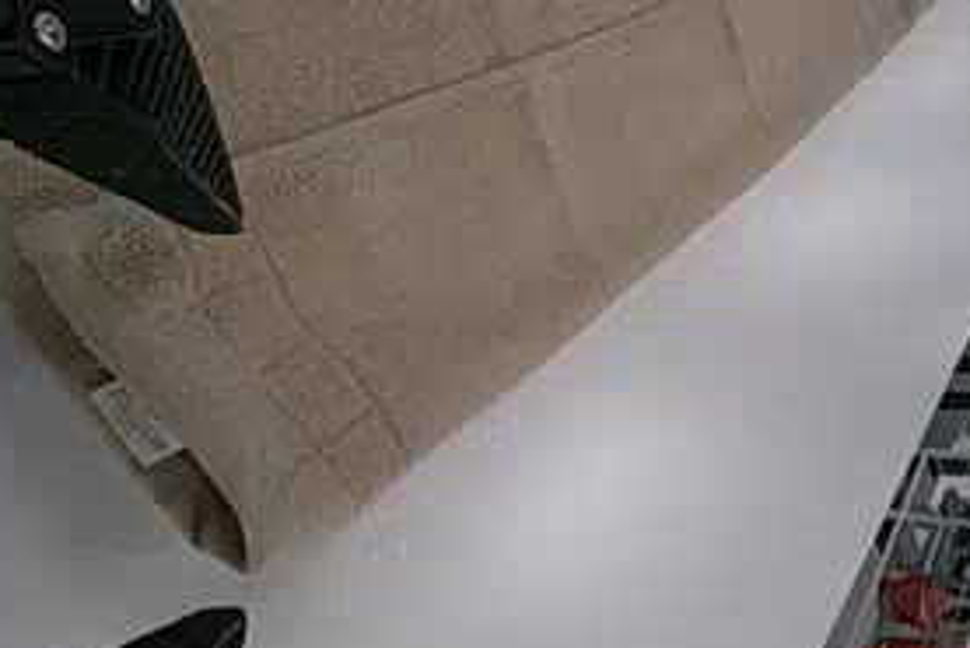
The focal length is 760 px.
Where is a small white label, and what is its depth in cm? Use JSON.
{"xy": [152, 443], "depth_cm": 23.1}
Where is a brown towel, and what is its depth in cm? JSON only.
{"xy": [488, 148], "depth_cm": 33.0}
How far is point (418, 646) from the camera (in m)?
0.308
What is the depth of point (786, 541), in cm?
52.4
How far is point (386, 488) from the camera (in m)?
0.295
